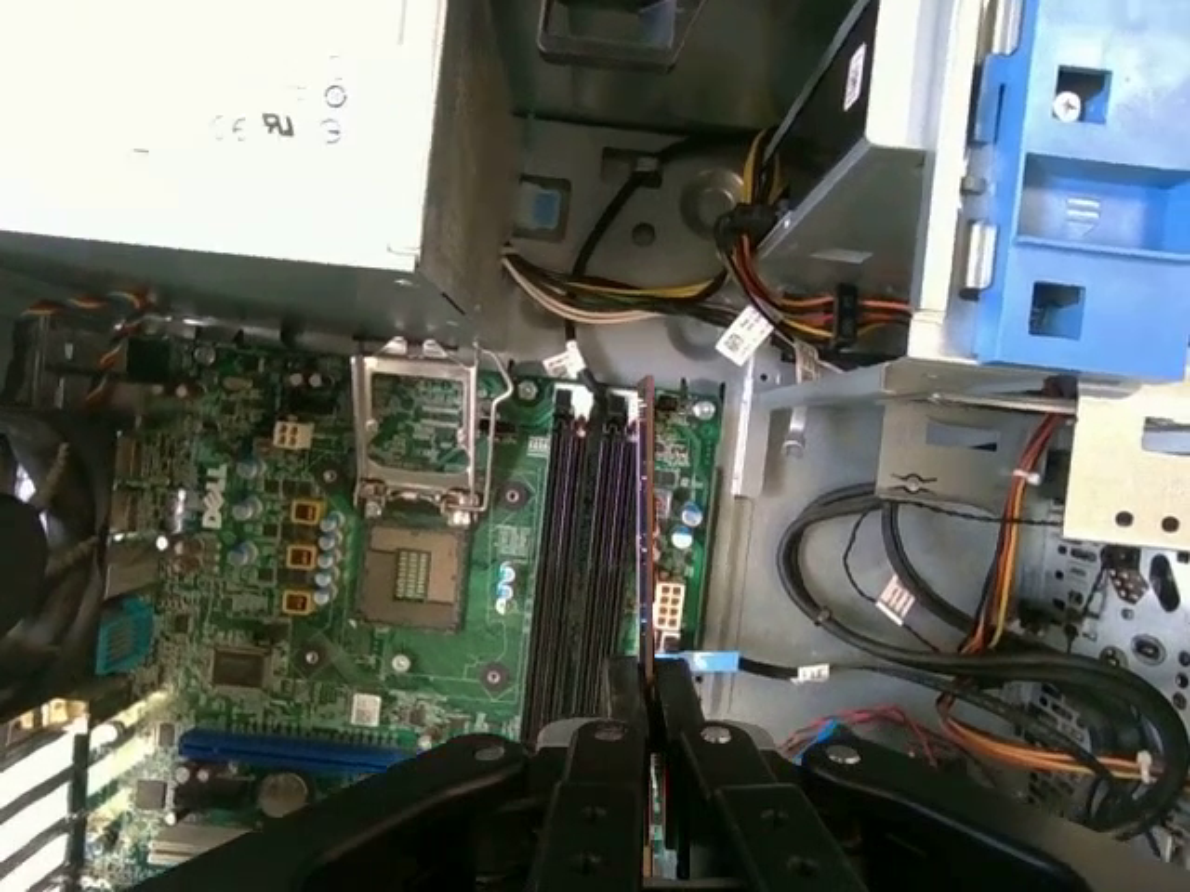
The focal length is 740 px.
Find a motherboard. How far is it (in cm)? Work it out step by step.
Location: (341, 632)
Endpoints: (132, 612), (612, 652)
Apparent span = √((612 - 132)² + (652 - 612)²) = 482 px
Physical span ≈ 19.5 cm
Depth = focal length · physical span / apparent span = 740 · 19.5 / 482 = 29.9 cm
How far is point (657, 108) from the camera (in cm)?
28.5
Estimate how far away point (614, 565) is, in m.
0.297
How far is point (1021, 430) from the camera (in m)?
0.259
